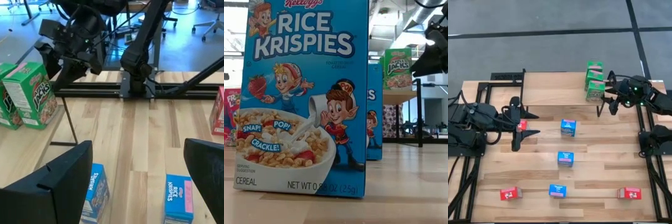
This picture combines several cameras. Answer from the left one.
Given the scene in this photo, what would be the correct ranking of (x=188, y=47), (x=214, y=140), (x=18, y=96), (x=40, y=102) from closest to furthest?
(x=18, y=96) → (x=40, y=102) → (x=214, y=140) → (x=188, y=47)

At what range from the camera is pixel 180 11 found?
4.15 metres

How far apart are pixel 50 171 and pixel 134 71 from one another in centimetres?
60.6

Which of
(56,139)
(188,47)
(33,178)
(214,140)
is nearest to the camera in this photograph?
(33,178)

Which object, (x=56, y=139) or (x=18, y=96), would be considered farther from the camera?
(x=56, y=139)

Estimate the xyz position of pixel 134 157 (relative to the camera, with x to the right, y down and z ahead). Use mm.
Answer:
(59, 122, 533)

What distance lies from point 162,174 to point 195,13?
4.52m

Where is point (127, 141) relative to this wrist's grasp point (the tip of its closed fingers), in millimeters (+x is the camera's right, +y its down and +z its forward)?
(30, 65, 468)

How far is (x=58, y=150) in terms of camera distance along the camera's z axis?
0.57m

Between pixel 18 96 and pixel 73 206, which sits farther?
pixel 18 96

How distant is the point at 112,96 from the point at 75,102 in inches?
5.35

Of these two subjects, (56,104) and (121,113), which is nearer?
(56,104)

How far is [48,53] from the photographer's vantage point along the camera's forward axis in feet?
1.50

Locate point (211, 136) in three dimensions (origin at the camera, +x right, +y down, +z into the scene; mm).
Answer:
(284, 70, 564)

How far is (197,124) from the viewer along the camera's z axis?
604 millimetres

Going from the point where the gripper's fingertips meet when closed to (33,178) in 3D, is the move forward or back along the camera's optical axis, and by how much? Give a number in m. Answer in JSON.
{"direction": "back", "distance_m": 0.043}

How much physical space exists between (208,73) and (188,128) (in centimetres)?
19.8

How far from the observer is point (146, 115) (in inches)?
25.71

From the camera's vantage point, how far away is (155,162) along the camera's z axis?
20.29 inches

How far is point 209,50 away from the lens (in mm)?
2823

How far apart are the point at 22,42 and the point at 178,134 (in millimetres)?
3622

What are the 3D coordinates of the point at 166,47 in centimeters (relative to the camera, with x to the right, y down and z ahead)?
(81.9, -97.6, 300.0)

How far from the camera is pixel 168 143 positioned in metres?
0.56

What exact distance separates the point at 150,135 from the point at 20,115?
1.151ft

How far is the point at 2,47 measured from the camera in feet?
11.01

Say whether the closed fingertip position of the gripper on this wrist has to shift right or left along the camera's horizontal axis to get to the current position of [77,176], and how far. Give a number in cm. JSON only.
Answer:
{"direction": "left", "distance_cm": 2.8}

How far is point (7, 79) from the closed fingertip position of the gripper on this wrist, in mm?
327
